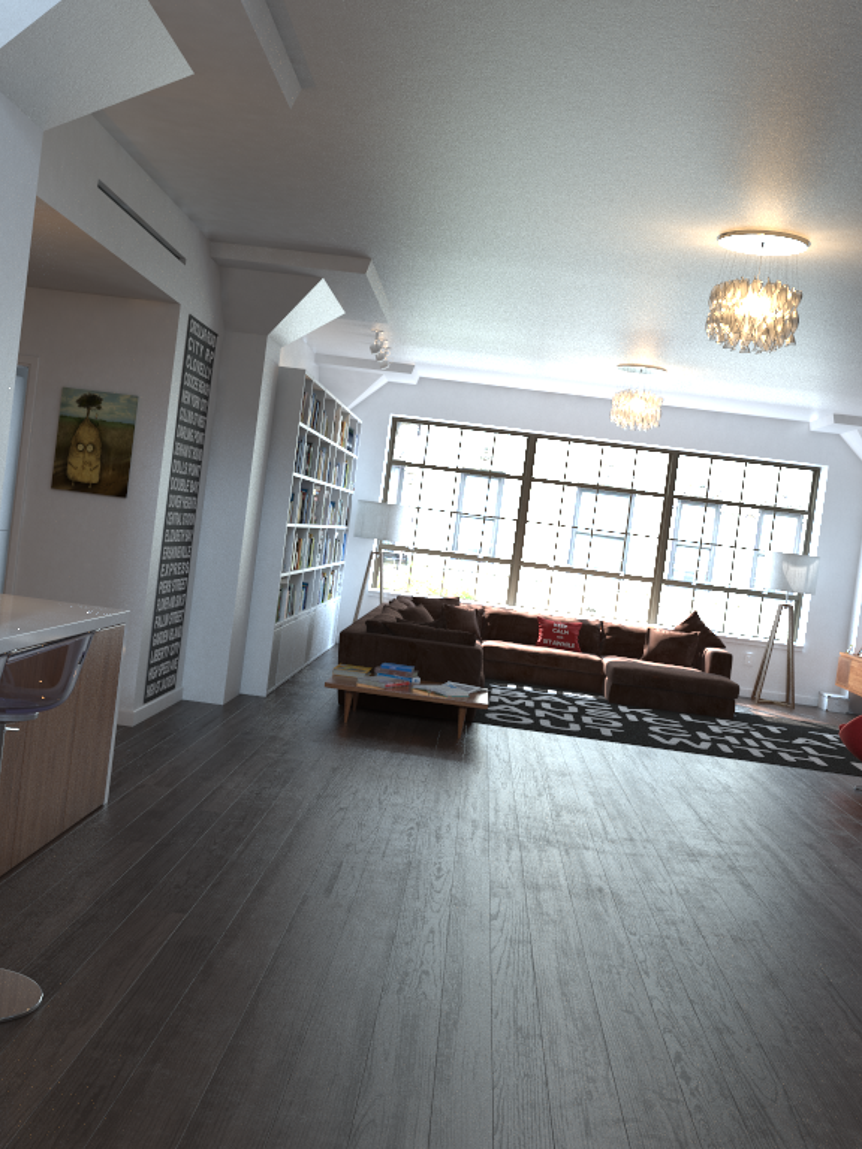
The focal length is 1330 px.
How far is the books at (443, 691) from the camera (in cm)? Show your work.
Opposite edges: (415, 685), (472, 692)
Physical size ≈ 39.4 cm
Size in pixels = sqrt((472 - 415)^2 + (692 - 685)^2) = 57 px
Distance = focal length * physical size / size in pixels = 1330 * 39.4 / 57 = 919.3 cm
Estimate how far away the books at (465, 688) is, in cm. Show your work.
Opposite edges: (441, 684), (480, 691)
Physical size ≈ 28.0 cm
Size in pixels = sqrt((480 - 441)^2 + (691 - 684)^2) = 40 px
Distance = focal length * physical size / size in pixels = 1330 * 28.0 / 40 = 931.0 cm
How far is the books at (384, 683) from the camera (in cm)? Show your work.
Opposite edges: (356, 681), (411, 683)
Physical size ≈ 38.0 cm
Size in pixels = sqrt((411 - 356)^2 + (683 - 681)^2) = 55 px
Distance = focal length * physical size / size in pixels = 1330 * 38.0 / 55 = 918.9 cm
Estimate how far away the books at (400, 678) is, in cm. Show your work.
Opposite edges: (376, 678), (420, 679)
Physical size ≈ 32.0 cm
Size in pixels = sqrt((420 - 376)^2 + (679 - 678)^2) = 44 px
Distance = focal length * physical size / size in pixels = 1330 * 32.0 / 44 = 967.3 cm
